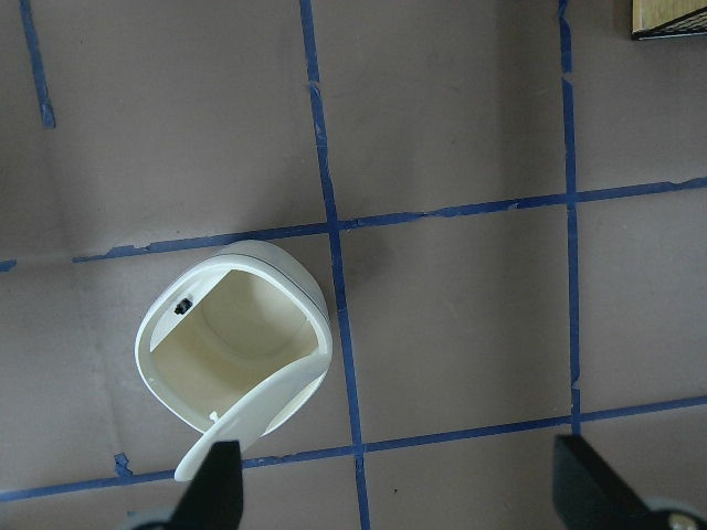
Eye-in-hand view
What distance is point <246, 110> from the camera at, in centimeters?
46.8 cm from the camera.
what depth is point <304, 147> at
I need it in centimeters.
Looks like 47.8 cm.
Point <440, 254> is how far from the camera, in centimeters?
Point <440, 254> sits about 50.5 cm away.
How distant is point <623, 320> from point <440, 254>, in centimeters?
Approximately 20.7 cm.
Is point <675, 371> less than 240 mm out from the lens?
No
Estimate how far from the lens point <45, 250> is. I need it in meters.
The depth is 0.483 m.
